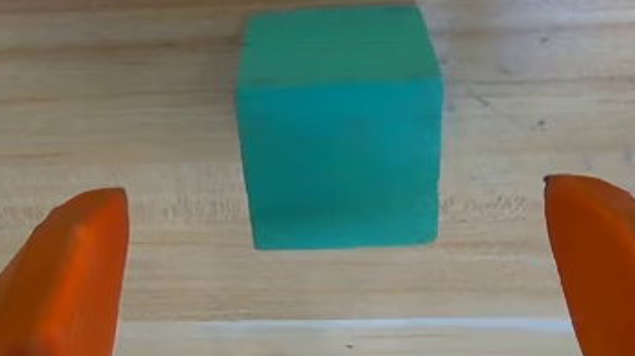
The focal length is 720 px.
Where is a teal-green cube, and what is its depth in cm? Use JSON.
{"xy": [339, 84], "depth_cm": 13.6}
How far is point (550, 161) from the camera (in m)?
0.191
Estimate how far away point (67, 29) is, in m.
0.173
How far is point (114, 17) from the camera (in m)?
0.171
